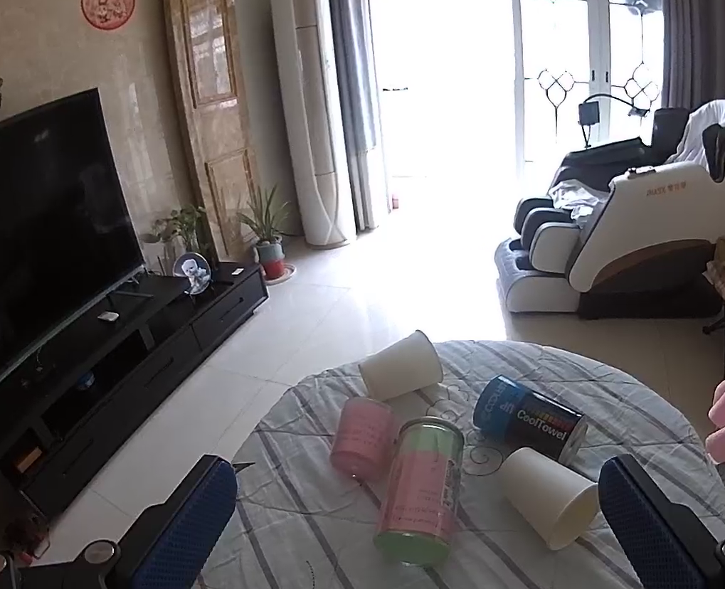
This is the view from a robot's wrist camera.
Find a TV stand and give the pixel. (90,376)
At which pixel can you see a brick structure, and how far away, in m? I don't see any brick structure in this image.
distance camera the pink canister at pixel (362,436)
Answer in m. 0.418 meters
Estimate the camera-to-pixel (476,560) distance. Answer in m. 0.324 meters
